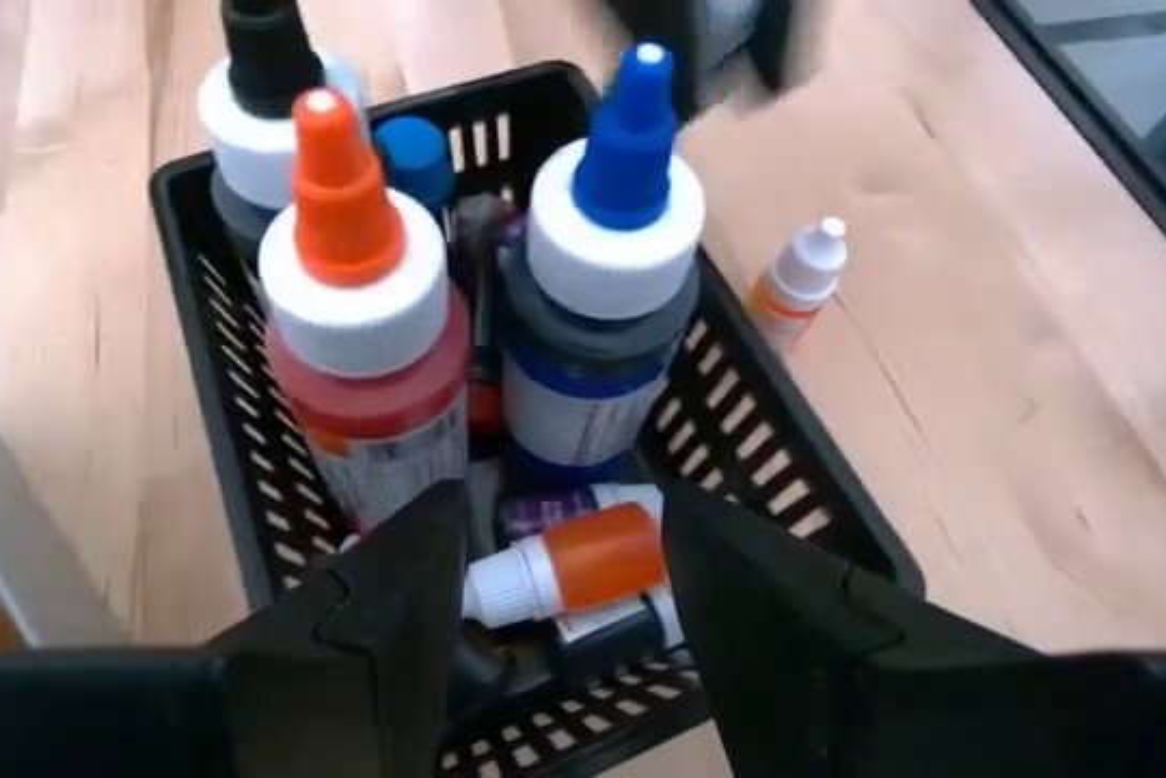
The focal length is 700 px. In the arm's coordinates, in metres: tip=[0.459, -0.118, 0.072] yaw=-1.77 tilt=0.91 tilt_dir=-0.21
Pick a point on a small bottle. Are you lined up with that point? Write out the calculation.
Small bottle: at (793, 288)
Going straight down, the gripper lands at: (551, 593)
Error right in the image ≈ 0.067 m
Error up in the image ≈ 0.080 m
Image right, in the arm's axes = (cos(yaw), sin(yaw)) = (cos(-1.77), sin(-1.77)) = (-0.198, -0.980)
Image up, in the arm's axes = (-sin(yaw), cos(yaw)) = (0.980, -0.198)
Move = error right × image right + error up × image up = 0.067 × (-0.198, -0.980) + 0.080 × (0.980, -0.198) = (0.065, -0.081) m
New position = tip + move = (0.459, -0.118) + (0.065, -0.081) = (0.524, -0.199) m
Distance to move = √(0.065² + (-0.081)²) = 0.104 m
Lined up (within 0.02 m)? 0.104 ≥ 0.02, so no
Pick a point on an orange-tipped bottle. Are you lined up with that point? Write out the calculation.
Orange-tipped bottle: at (365, 346)
Going straight down, the gripper lands at: (551, 593)
Error right in the image ≈ -0.030 m
Error up in the image ≈ 0.015 m
Image right, in the arm's axes = (cos(yaw), sin(yaw)) = (cos(-1.77), sin(-1.77)) = (-0.198, -0.980)
Image up, in the arm's axes = (-sin(yaw), cos(yaw)) = (0.980, -0.198)
Move = error right × image right + error up × image up = -0.030 × (-0.198, -0.980) + 0.015 × (0.980, -0.198) = (0.021, 0.026) m
New position = tip + move = (0.459, -0.118) + (0.021, 0.026) = (0.480, -0.092) m
Distance to move = √(0.021² + 0.026²) = 0.033 m
Lined up (within 0.02 m)? 0.033 ≥ 0.02, so no
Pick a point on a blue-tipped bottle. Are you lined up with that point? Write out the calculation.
Blue-tipped bottle: at (601, 282)
Going straight down, the gripper lands at: (551, 593)
Error right in the image ≈ 0.004 m
Error up in the image ≈ 0.028 m
Image right, in the arm's axes = (cos(yaw), sin(yaw)) = (cos(-1.77), sin(-1.77)) = (-0.198, -0.980)
Image up, in the arm's axes = (-sin(yaw), cos(yaw)) = (0.980, -0.198)
Move = error right × image right + error up × image up = 0.004 × (-0.198, -0.980) + 0.028 × (0.980, -0.198) = (0.027, -0.009) m
New position = tip + move = (0.459, -0.118) + (0.027, -0.009) = (0.486, -0.127) m
Distance to move = √(0.027² + (-0.009)²) = 0.028 m
Lined up (within 0.02 m)? 0.028 ≥ 0.02, so no
